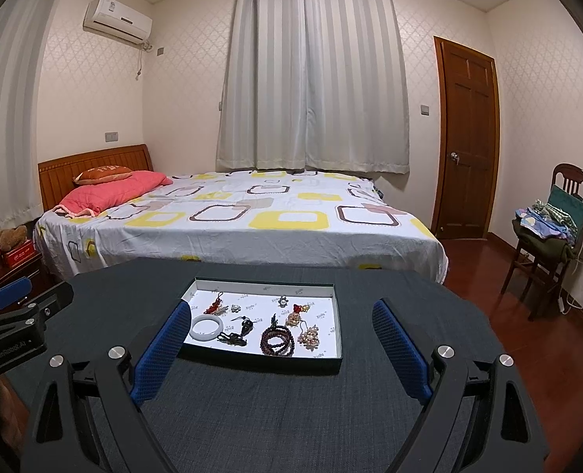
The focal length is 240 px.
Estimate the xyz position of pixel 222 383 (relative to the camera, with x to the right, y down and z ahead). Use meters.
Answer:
(-0.104, 0.226, 0.312)

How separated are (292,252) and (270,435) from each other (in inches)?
20.76

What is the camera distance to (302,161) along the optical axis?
194.7 centimetres

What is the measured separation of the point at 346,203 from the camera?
3.409 feet

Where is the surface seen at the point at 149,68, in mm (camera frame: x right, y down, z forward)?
(-1449, -1758, 1739)

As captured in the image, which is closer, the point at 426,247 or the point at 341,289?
the point at 341,289

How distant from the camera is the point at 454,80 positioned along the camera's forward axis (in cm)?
152.8

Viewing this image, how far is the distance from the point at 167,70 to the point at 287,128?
4.642 ft

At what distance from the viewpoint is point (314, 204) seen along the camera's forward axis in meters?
1.012

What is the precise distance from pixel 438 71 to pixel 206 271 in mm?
2452

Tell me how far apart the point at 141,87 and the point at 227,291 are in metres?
2.522

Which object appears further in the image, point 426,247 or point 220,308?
point 426,247

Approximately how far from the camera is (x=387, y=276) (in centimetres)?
62.1

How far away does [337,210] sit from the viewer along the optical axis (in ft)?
3.023

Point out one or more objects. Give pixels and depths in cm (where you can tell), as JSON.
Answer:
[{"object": "white bangle", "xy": [204, 328]}, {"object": "red knot charm", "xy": [214, 305], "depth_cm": 47.6}, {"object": "shallow tray", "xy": [267, 363], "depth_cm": 33.7}, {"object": "dark beaded bracelet", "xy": [277, 339]}, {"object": "black cord pendant", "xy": [243, 331]}, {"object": "bed", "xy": [239, 223], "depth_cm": 79.3}]

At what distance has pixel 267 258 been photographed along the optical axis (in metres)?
0.727

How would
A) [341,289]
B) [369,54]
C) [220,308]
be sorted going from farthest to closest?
[369,54]
[341,289]
[220,308]

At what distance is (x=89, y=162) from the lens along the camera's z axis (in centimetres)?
133.0
